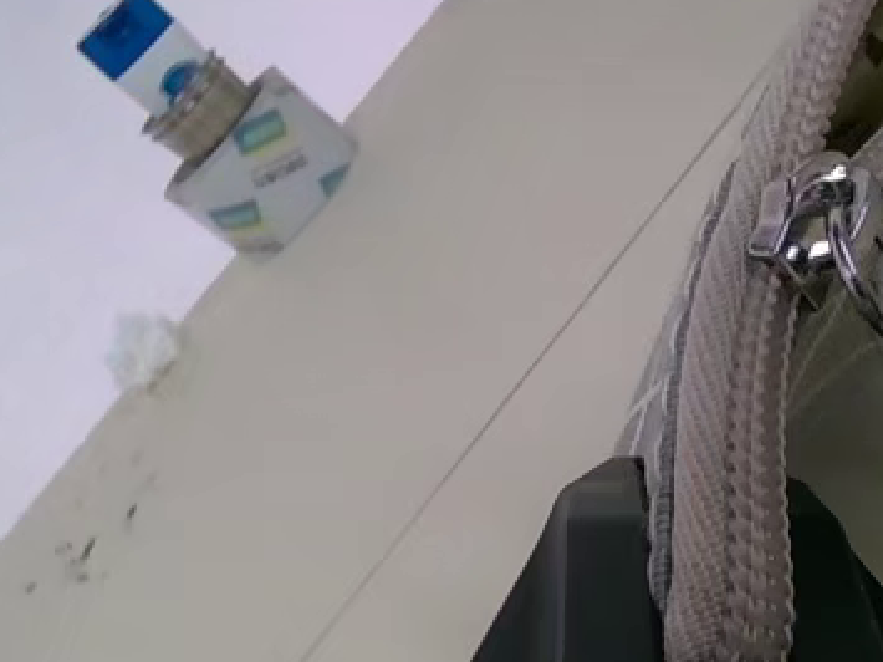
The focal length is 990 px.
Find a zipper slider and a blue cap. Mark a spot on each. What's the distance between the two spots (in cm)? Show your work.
Zipper slider: at (822, 237), depth ≈ 7.2 cm
Blue cap: at (138, 21), depth ≈ 48.2 cm
Gap in the image plane ≈ 29.7 cm
Depth gap = 48.2 - 7.2 = 41.0 cm
Total distance = √(gap in the image plane² + depth gap²) = √(29.7² + 41.0²) = 50.6 cm
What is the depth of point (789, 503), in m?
0.07
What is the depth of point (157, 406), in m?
0.53
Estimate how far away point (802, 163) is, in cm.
7.5
